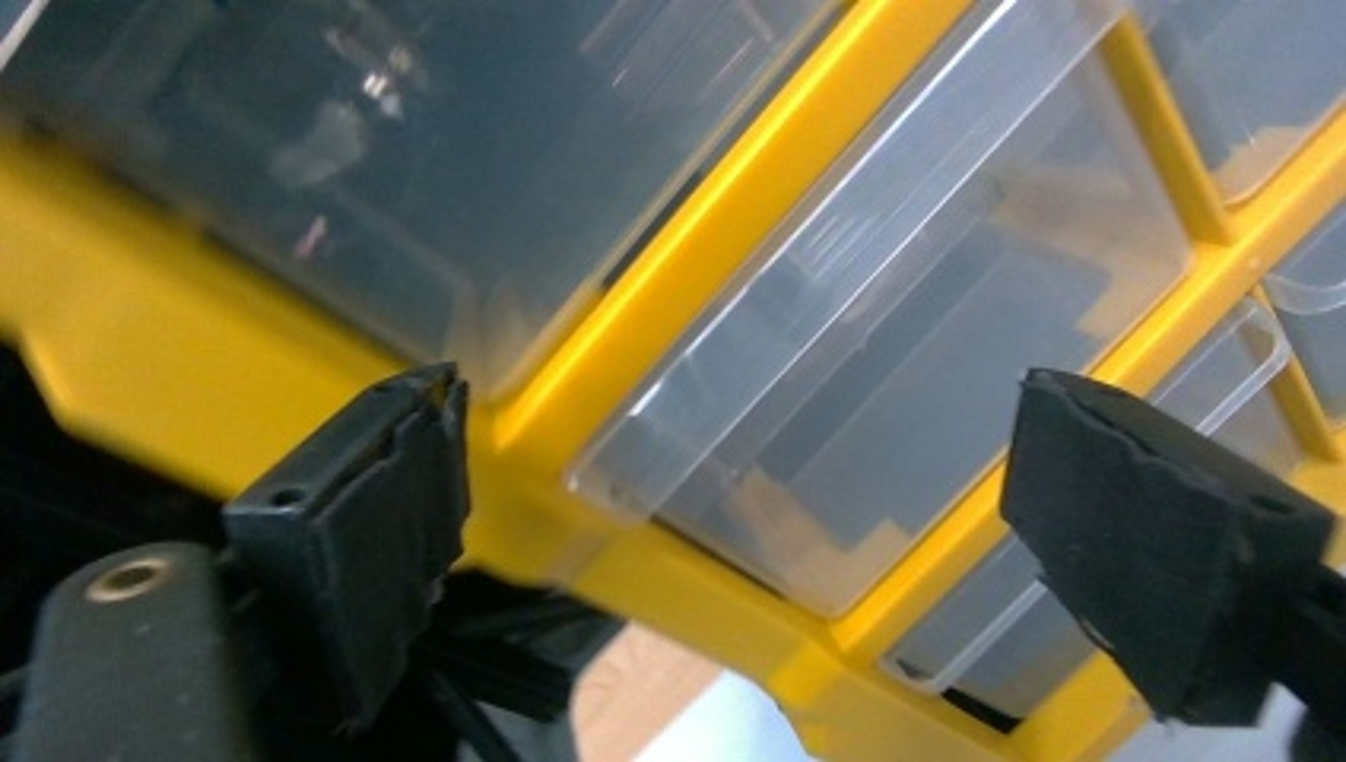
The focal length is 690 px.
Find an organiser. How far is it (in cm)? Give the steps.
Location: (979, 249)
Edge pixels: (701, 543), (1117, 101)
Span in the image = √((1117 − 701)² + (543 − 101)²) = 607 px
Actual span ≈ 11.1 cm
Distance from the camera = focal length × actual span ÷ span in the image = 690 × 11.1 ÷ 607 = 12.6 cm
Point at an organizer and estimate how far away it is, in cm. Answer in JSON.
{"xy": [1246, 52], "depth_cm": 12.9}
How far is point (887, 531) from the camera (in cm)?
14.9
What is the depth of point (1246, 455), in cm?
17.8
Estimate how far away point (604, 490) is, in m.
0.115
